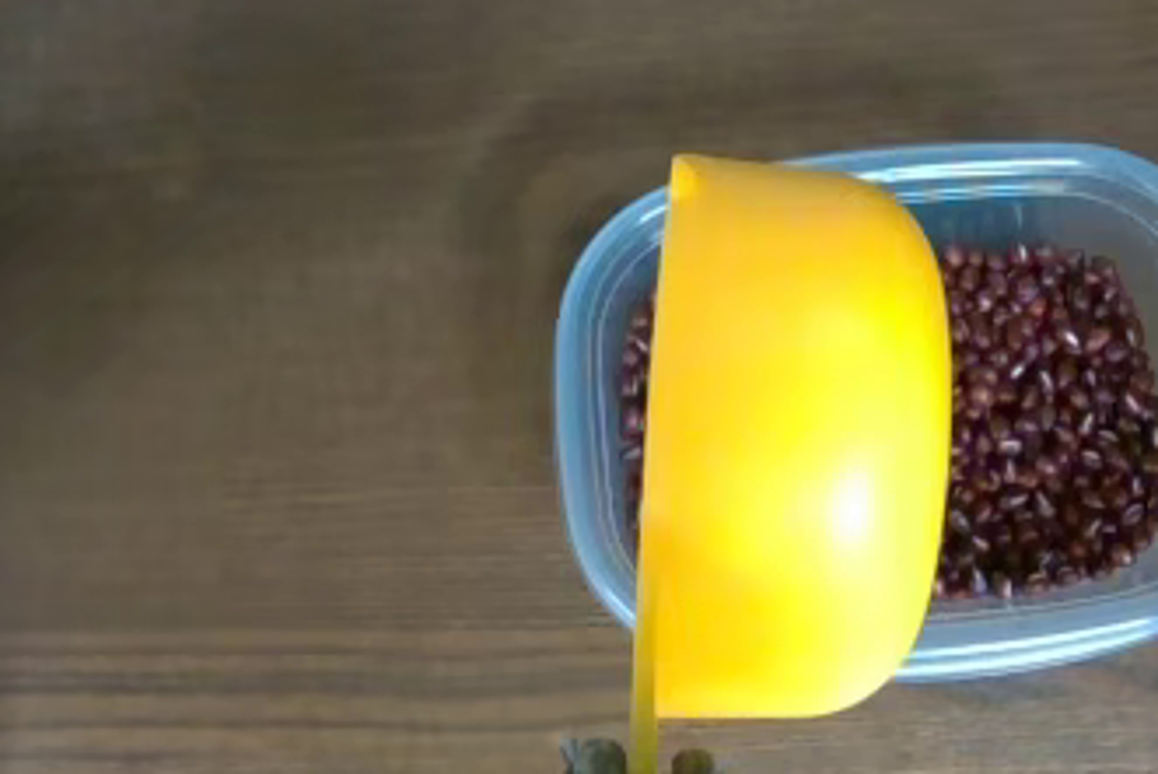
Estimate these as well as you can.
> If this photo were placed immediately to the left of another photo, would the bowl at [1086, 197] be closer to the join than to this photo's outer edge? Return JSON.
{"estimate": "yes"}
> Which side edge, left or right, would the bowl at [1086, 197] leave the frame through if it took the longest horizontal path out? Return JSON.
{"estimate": "left"}
